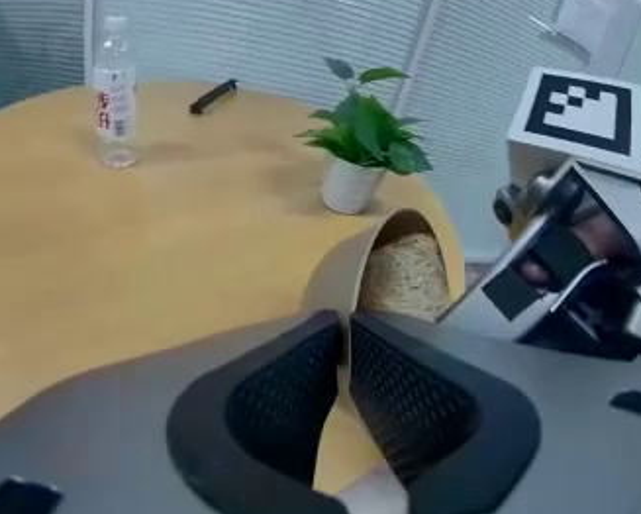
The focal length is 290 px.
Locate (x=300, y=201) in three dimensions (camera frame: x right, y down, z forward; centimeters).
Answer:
(-3.2, -8.8, 46.9)

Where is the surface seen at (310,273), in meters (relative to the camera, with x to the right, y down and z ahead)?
(-0.012, 0.021, 0.373)

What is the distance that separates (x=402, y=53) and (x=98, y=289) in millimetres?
999

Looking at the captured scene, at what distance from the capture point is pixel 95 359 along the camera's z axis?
9.57 inches

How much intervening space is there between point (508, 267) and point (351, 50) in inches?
36.60

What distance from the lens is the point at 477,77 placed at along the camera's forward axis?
84.8cm

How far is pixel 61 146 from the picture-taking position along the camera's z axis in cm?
41.7

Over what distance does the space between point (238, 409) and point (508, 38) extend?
1.240 metres

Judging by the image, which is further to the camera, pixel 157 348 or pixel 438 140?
pixel 438 140

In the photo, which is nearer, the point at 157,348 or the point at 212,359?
the point at 212,359

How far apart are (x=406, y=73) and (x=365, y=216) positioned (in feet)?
2.252

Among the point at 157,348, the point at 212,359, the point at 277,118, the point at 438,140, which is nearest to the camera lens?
the point at 212,359

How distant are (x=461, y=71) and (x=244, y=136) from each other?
0.812 metres

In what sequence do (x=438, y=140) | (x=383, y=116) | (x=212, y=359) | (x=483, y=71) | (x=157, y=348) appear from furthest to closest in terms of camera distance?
(x=438, y=140)
(x=483, y=71)
(x=383, y=116)
(x=157, y=348)
(x=212, y=359)

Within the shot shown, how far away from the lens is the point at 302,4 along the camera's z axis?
66.9 cm

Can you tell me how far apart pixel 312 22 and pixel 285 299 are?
2.737 feet

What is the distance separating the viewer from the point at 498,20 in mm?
694

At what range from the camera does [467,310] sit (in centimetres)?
12.2

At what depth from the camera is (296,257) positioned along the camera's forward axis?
386mm

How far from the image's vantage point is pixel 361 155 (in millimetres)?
385

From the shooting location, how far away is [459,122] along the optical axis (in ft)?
3.202

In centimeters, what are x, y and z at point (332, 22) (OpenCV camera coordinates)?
(2.9, -70.5, 71.2)
